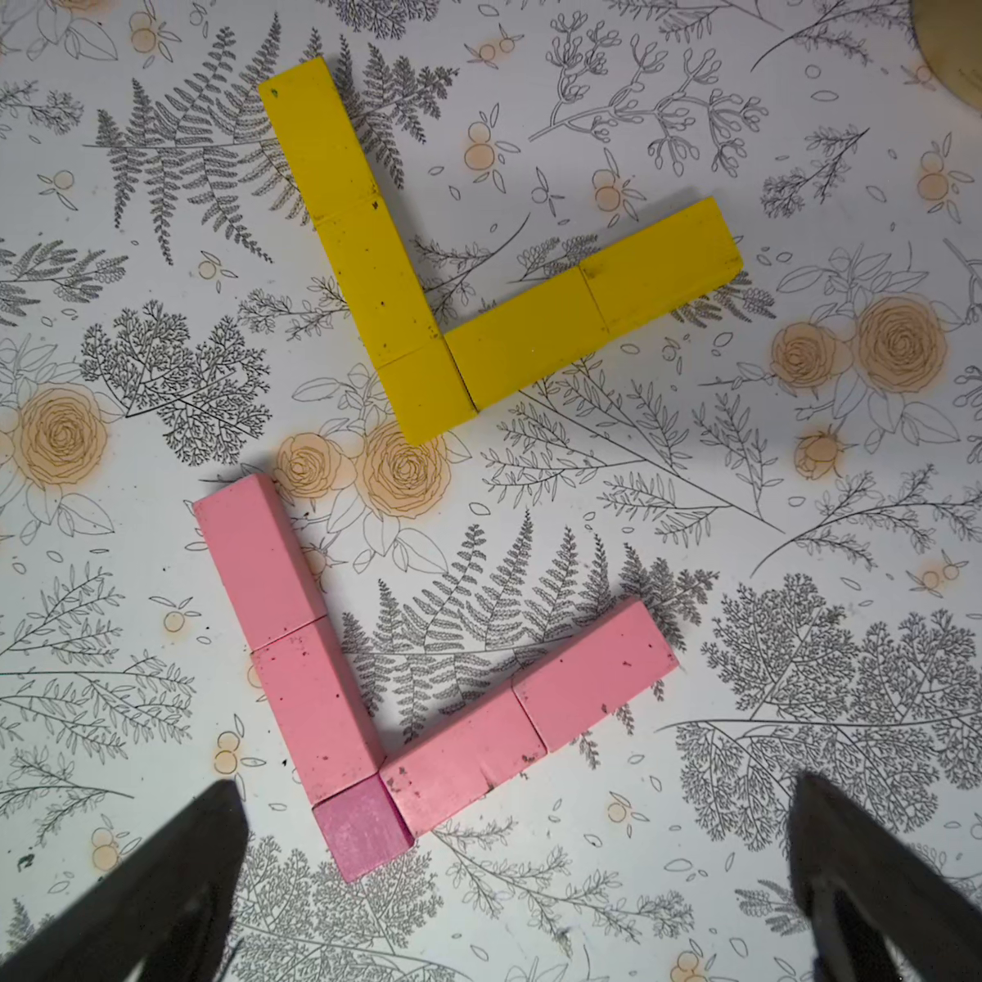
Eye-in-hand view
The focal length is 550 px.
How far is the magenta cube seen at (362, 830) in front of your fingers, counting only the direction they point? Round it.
8 centimetres
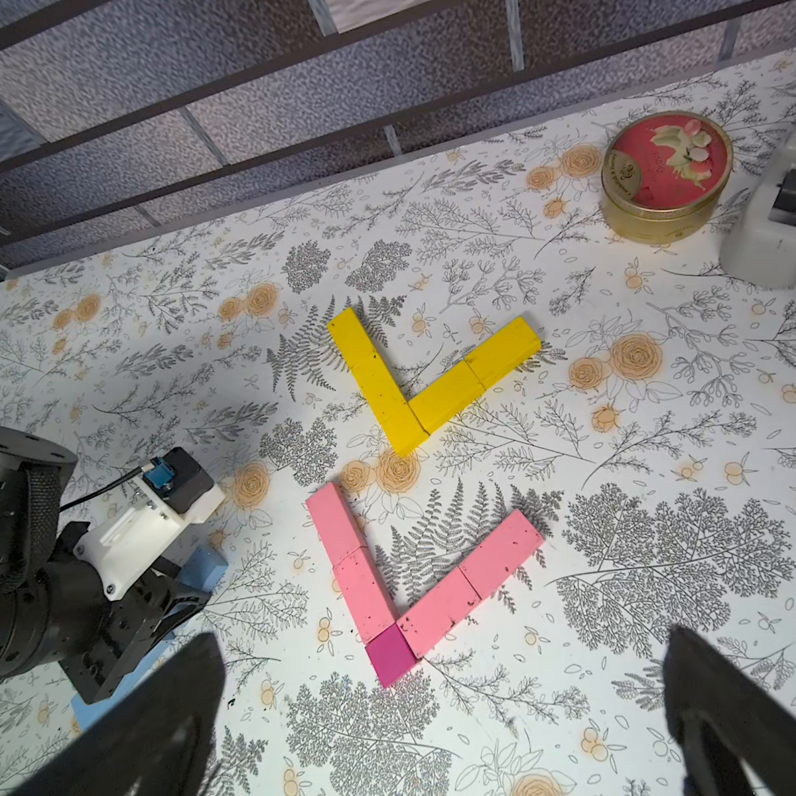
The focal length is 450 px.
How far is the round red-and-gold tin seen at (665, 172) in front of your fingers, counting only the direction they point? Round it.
35 centimetres
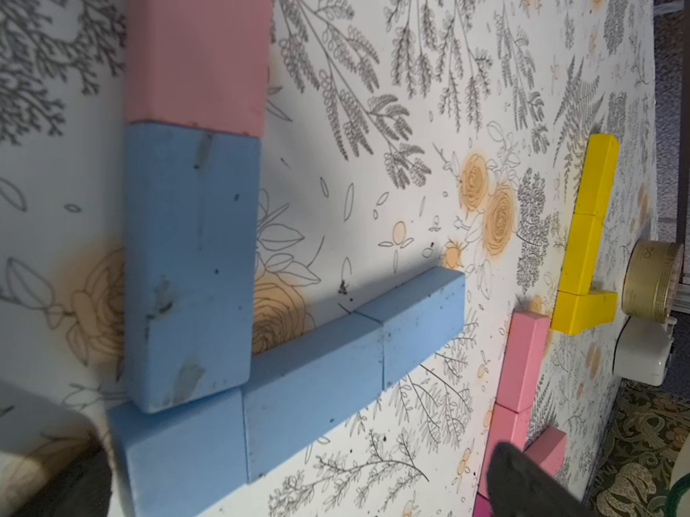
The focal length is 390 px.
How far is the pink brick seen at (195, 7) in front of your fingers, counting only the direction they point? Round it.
3 centimetres
